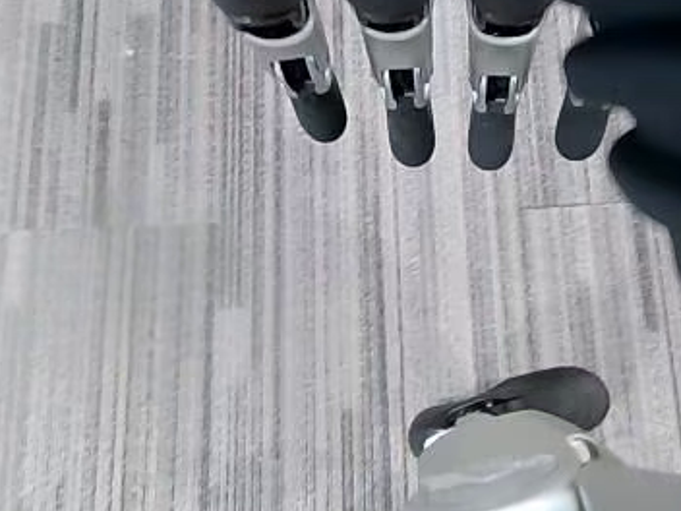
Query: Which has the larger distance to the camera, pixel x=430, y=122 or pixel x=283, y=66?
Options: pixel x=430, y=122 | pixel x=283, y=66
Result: pixel x=430, y=122
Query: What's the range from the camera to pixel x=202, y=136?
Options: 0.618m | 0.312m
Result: 0.618m
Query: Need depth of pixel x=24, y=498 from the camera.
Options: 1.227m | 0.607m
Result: 0.607m
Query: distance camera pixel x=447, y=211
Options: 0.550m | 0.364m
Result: 0.550m
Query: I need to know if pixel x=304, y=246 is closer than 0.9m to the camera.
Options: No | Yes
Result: Yes
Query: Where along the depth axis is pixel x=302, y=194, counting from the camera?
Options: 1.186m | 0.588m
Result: 0.588m
